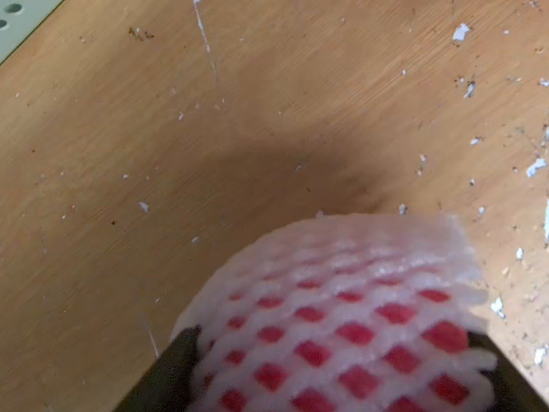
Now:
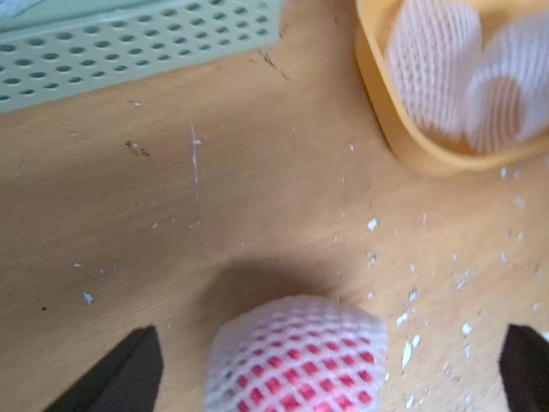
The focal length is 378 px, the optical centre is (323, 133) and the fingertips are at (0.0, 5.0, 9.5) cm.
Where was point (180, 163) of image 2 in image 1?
[187, 34]
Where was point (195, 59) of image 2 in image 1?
out of view
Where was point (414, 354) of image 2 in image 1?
out of view
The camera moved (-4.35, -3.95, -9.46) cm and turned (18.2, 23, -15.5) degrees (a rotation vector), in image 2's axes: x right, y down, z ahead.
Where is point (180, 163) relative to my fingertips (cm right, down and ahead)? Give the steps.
Same point in image 1: (187, 34)
Lens distortion: small
Corrected for the turn = (187, 34) rotated by (-18.2, -23, 15.5) degrees = (14, 85)
Shift in x = 14 - 180 = -166 px
Pixels from centre = 14 - 323 = -309 px
Depth = (focal length * move right - pixels from centre * move ahead) / shift = (378 * (-4.35) - (-309) * (-9.46)) / (-166) = (-1644.3 - 2923.14) / (-166) = -4567.44 / (-166) = 27.5 cm
Right of the camera: about -10.4 cm
Down from the camera: about 2.0 cm
From the fingertips = (right, down, depth) - fingertips = (-10.4, 2.0, 27.5) - (0.0, 5.0, 9.5) = (-10.4, -3.0, 18.0) cm
Between the fingers? no
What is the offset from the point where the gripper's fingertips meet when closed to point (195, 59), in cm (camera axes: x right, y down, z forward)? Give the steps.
Same point in image 1: out of view, so can't triangulate
Depth: about 28.9 cm
Right of the camera: about -9.8 cm
Down from the camera: about -5.3 cm
From the fingertips = (right, down, depth) - fingertips = (-9.8, -5.3, 28.9) - (0.0, 5.0, 9.5) = (-9.8, -10.3, 19.4) cm
Between the fingers? no
